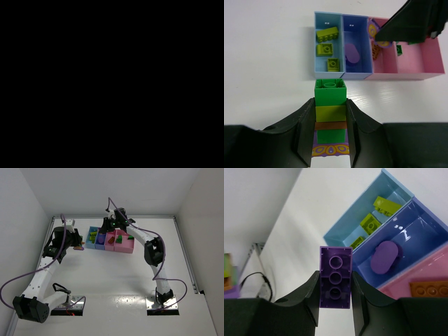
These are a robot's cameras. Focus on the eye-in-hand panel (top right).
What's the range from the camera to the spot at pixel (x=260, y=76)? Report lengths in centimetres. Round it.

roughly 37 cm

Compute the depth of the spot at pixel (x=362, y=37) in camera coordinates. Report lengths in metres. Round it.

roughly 0.42 m

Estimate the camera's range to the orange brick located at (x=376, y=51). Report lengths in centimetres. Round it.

roughly 43 cm

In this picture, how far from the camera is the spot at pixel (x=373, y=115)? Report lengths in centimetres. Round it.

roughly 40 cm

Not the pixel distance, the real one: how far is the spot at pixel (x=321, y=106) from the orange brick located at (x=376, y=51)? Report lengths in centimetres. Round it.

roughly 35 cm

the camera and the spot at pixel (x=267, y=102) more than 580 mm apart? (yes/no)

no

